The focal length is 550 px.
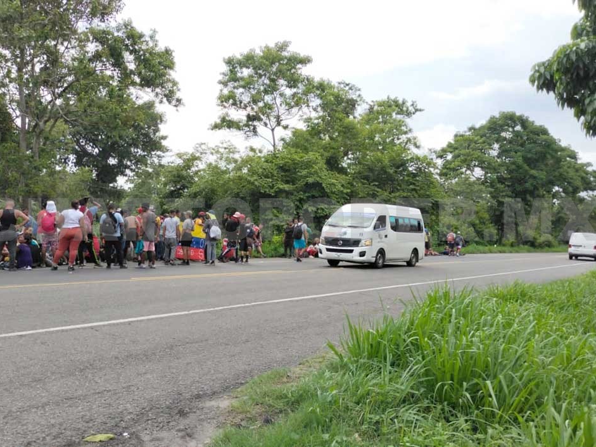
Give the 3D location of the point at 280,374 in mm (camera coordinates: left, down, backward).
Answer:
(155, 1363, -4921)

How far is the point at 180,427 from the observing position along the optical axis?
378cm

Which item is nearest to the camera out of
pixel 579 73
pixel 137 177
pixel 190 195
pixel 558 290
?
pixel 579 73

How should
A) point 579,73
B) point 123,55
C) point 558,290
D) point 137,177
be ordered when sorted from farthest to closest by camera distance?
point 137,177 > point 123,55 > point 558,290 > point 579,73

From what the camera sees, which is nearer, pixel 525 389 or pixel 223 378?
pixel 525 389

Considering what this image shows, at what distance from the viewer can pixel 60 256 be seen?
1430 cm

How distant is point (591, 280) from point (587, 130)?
671cm

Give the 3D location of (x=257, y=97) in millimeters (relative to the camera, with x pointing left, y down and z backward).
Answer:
(2841, -8793, -38106)

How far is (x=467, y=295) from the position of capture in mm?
5977

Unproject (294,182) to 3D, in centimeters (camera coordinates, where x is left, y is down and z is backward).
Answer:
(24, -257, -3375)

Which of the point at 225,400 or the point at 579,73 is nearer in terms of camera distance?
the point at 225,400

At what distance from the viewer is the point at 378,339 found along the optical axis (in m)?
4.74

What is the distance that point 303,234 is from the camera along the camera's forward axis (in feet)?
76.8

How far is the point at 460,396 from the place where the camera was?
3850 millimetres

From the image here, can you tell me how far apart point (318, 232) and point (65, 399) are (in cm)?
2979

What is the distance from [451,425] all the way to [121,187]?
54.3 metres

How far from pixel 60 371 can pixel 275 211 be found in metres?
27.2

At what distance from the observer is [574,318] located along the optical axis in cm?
732

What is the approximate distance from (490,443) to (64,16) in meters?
20.9

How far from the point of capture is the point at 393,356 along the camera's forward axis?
4607 millimetres

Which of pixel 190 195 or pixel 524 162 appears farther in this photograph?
pixel 524 162

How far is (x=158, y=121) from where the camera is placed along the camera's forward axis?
5138 cm

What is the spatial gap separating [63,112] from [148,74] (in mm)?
3809
